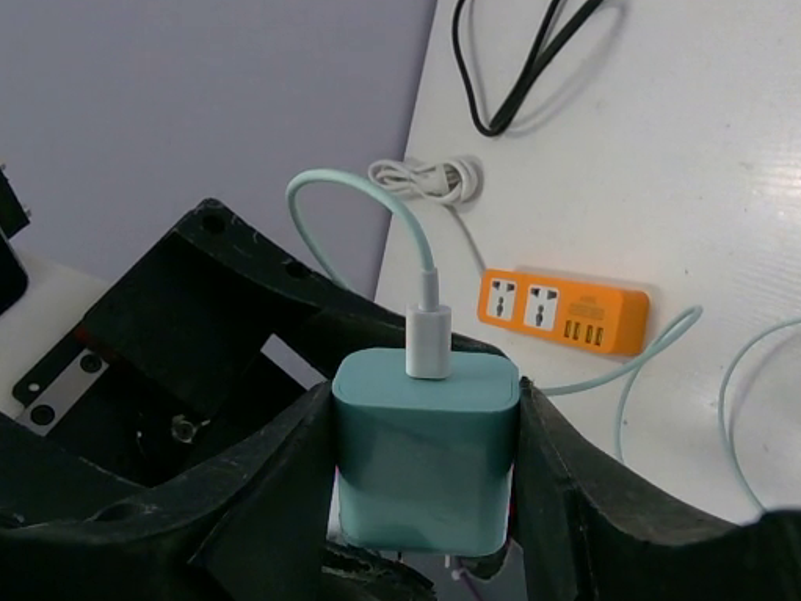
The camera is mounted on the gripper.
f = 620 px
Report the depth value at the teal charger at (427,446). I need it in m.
0.13m.
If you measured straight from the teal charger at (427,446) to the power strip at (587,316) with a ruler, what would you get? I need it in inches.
About 13in apart.
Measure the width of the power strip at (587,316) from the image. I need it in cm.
Somewhere near 5cm.
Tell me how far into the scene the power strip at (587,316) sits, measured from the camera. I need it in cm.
Depth: 45cm.
